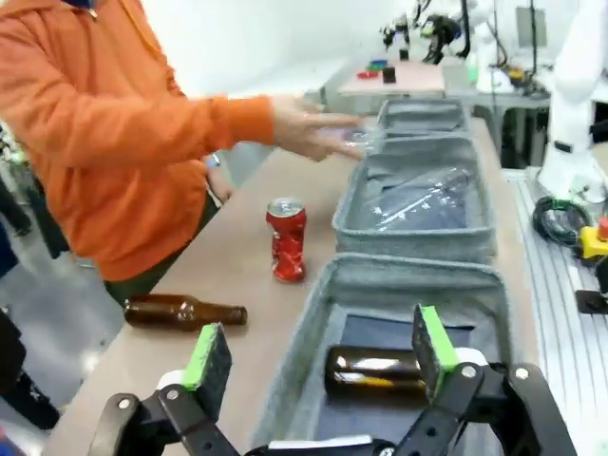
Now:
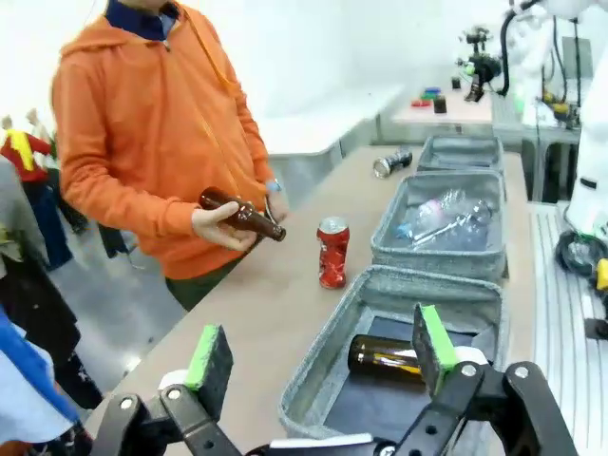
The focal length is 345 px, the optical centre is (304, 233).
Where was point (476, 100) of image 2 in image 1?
[435, 62]
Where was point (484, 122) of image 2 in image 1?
[437, 89]
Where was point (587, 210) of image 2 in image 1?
[562, 175]
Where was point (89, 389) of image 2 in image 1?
[45, 408]
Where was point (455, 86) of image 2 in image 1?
[403, 57]
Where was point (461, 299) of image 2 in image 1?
[451, 287]
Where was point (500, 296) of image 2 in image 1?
[501, 282]
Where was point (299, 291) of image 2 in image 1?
[251, 288]
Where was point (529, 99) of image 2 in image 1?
[484, 65]
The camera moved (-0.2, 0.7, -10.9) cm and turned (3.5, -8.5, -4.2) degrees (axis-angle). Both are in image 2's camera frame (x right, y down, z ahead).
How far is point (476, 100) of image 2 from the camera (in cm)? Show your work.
In image 1: (435, 62)
Lens distortion: too large to triangulate
Estimated depth ≈ 88.3 cm
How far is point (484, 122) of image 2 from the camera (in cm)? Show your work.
In image 1: (437, 89)
Lens distortion: too large to triangulate
Estimated depth ≈ 167.6 cm
